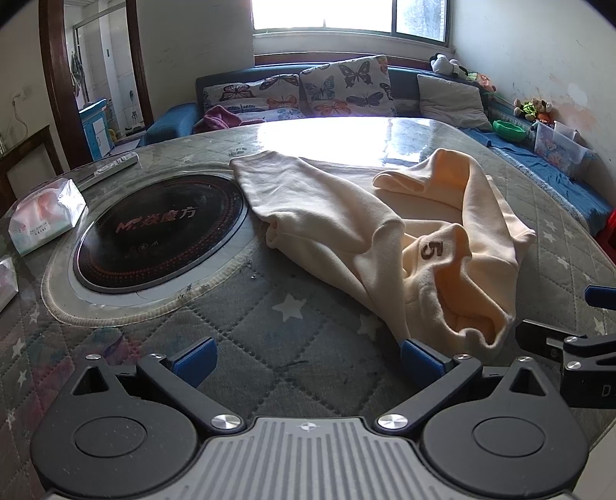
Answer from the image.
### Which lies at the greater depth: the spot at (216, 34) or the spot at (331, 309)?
The spot at (216, 34).

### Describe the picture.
A robot gripper is over a table with a star-patterned quilted cover, a round black panel and a crumpled cream garment or cloth, with a blue sofa and cushions by a window behind.

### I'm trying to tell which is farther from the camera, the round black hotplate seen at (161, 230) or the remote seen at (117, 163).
The remote.

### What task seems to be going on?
The robot seems to be about to handle or fold the cream fabric on the table.

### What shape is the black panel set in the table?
Round, like a disc

